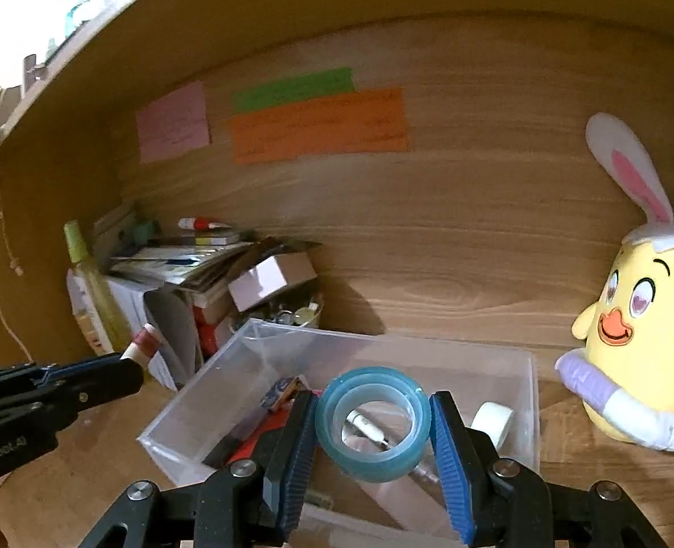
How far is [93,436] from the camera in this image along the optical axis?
306mm

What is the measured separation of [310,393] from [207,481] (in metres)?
0.051

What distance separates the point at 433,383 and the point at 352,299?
0.532ft

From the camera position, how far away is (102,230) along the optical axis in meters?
0.412

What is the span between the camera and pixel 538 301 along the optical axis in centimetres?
32.5

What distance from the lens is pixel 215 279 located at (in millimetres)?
378

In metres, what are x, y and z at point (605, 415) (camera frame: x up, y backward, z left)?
(-0.090, -0.171, -0.180)

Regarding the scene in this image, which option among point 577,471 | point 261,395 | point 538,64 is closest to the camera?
point 577,471

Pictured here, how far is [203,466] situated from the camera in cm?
18.4

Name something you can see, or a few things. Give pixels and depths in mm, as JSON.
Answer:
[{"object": "desk", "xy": [647, 473], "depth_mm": 165}, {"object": "storage box", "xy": [531, 393], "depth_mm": 201}, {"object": "plush chick", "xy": [662, 336], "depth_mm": 155}, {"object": "tape roll", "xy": [373, 431], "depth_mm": 264}]

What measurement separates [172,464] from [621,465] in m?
0.354

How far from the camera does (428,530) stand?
0.599 feet

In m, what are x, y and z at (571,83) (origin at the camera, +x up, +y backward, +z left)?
(0.178, -0.227, -0.199)

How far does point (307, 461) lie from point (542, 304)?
1.071 feet

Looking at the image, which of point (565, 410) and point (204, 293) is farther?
point (204, 293)

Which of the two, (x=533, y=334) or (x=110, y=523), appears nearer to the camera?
(x=110, y=523)

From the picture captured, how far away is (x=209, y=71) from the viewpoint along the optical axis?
0.359 metres

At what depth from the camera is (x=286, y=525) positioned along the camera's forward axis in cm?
6.2
